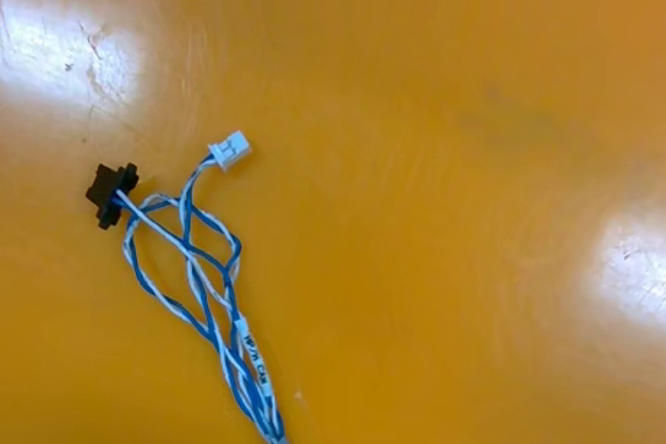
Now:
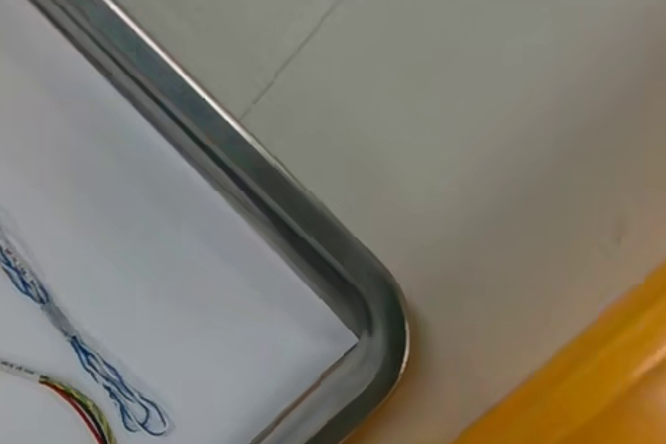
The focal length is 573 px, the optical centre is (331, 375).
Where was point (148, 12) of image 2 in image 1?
out of view
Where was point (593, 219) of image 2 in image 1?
out of view
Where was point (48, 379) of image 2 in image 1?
out of view
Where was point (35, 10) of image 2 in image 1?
out of view
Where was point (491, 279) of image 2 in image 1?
out of view
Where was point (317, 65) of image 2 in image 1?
out of view
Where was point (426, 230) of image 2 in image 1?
out of view
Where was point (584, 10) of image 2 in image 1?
out of view
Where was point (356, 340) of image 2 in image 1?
out of view
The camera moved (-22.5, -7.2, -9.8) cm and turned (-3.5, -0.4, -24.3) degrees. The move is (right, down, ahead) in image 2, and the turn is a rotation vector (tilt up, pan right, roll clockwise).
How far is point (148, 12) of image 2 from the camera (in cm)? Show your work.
Same point in image 1: out of view, so can't triangulate
Depth by eye ≈ 22.1 cm
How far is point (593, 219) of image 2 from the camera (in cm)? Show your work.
Same point in image 1: out of view, so can't triangulate
Depth by eye ≈ 22.5 cm
